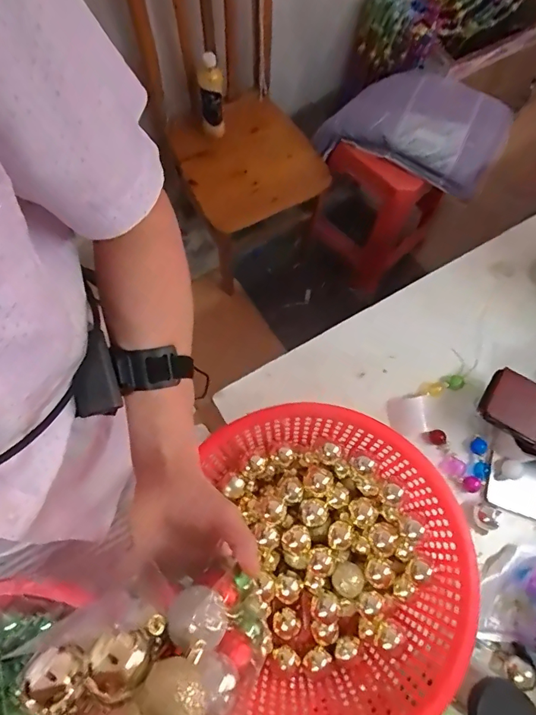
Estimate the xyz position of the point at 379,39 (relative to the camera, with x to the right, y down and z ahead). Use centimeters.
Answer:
(31.8, -90.6, 125.7)

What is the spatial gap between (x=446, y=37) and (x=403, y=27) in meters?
0.37

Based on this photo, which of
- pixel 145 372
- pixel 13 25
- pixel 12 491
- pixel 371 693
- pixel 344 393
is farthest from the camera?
pixel 344 393

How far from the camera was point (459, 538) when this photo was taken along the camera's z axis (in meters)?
0.51

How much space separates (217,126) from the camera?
1176mm

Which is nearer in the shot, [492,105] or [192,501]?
[192,501]

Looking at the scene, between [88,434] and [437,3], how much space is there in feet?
4.60

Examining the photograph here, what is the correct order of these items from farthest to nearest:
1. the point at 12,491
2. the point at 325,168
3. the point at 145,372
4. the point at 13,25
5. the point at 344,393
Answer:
1. the point at 325,168
2. the point at 344,393
3. the point at 145,372
4. the point at 12,491
5. the point at 13,25

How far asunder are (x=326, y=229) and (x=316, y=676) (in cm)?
123.9

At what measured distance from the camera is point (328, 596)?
1.781ft

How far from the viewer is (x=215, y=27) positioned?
1021 millimetres

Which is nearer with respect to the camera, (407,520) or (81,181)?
(81,181)

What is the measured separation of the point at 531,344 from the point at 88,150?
71.5 cm

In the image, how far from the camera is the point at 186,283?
15.34 inches

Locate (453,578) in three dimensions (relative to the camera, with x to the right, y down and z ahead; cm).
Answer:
(21.7, 25.8, 51.4)

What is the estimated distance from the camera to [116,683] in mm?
254

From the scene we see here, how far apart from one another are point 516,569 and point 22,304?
0.67 m

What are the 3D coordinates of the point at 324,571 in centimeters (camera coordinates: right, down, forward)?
(7.0, 26.8, 55.1)

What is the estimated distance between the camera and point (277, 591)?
55.9 cm

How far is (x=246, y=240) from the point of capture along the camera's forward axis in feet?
5.11

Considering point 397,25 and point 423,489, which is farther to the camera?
point 397,25

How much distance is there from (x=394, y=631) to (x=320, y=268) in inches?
47.68

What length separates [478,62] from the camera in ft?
4.34
